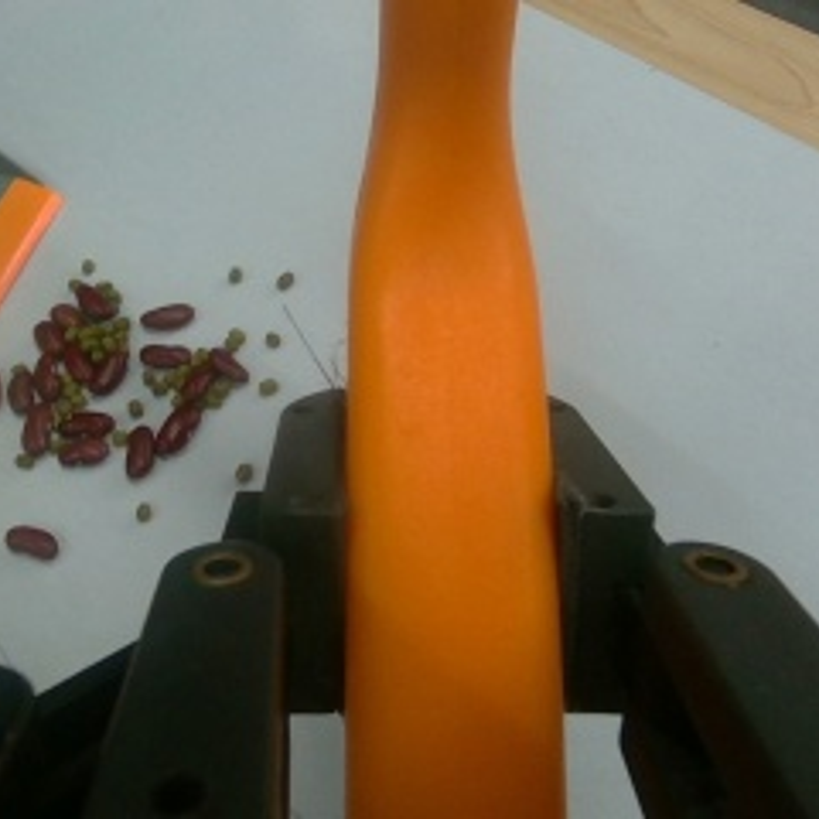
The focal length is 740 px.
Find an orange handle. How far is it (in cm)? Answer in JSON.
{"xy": [455, 691], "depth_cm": 7.4}
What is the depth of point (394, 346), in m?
0.09
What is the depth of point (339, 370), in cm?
21.8
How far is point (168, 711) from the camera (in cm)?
5.3
